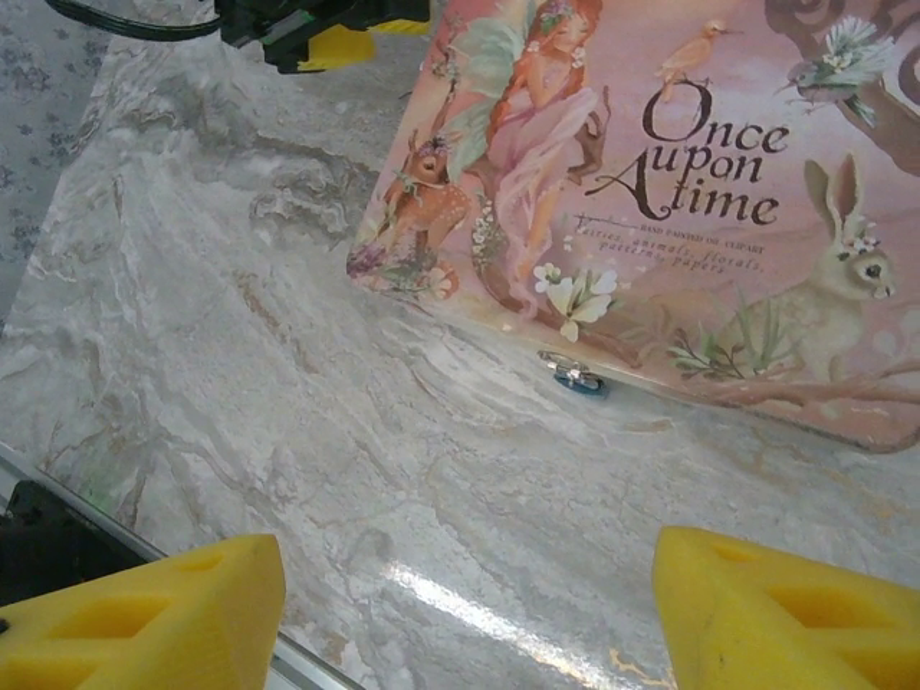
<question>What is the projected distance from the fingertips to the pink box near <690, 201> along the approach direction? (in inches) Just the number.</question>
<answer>6.0</answer>
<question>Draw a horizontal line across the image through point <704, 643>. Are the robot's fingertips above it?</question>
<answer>Yes.</answer>
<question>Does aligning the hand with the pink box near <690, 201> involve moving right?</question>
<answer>Yes.</answer>
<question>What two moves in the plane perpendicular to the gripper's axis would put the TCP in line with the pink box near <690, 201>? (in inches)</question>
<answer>right by 3.5, up by 1.2</answer>
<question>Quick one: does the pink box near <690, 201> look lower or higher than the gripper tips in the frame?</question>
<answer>Higher.</answer>
